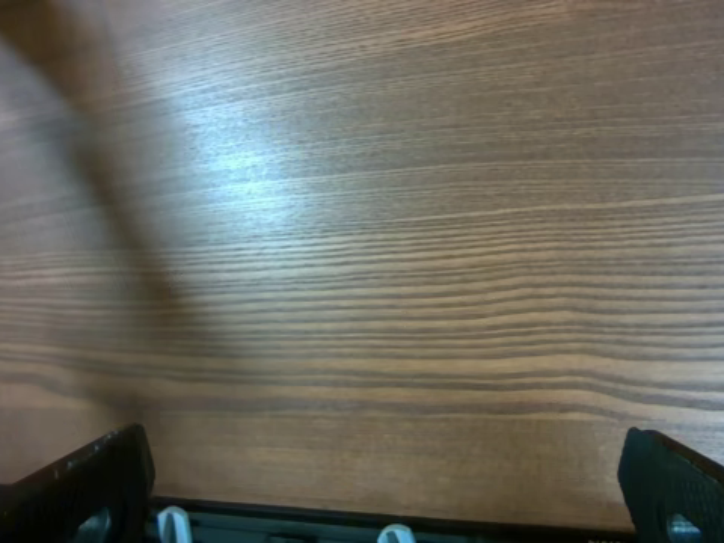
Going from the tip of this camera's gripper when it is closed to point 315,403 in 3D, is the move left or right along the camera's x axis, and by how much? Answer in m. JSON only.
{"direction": "left", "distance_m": 0.043}

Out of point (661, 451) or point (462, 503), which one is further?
point (462, 503)

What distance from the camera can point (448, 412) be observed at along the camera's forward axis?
0.36m

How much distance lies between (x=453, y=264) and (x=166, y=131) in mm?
262

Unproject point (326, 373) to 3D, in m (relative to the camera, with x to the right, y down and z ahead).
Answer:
(-0.027, 0.081, 0.393)

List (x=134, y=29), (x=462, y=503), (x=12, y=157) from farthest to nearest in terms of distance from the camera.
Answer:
1. (x=12, y=157)
2. (x=134, y=29)
3. (x=462, y=503)

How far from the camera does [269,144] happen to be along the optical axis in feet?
1.27

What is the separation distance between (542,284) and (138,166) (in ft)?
1.13

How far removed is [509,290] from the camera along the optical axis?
1.108ft

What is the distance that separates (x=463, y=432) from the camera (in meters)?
0.36

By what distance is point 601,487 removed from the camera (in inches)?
13.05

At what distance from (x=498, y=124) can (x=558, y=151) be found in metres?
0.04

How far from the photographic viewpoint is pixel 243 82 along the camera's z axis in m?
0.39

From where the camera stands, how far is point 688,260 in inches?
11.70

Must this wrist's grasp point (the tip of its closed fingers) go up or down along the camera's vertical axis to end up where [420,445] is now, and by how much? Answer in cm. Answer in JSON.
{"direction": "down", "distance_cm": 9.9}

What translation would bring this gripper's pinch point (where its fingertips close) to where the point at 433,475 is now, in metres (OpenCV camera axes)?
(0.049, 0.123, 0.278)

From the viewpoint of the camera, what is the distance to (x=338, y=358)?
15.26 inches

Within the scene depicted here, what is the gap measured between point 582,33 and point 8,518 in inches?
14.01

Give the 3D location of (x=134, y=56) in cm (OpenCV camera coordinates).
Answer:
(-18.8, -17.9, 41.9)

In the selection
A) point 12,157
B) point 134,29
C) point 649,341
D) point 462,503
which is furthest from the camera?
point 12,157

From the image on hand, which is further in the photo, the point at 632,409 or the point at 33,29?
the point at 33,29

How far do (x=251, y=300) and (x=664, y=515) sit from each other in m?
0.36

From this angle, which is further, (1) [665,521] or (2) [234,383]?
(2) [234,383]

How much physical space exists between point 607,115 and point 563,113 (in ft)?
0.09

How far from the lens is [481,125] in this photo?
0.33 meters

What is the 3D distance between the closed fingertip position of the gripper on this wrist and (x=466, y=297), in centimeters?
26.3

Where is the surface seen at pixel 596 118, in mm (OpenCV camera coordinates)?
(153, -100, 307)
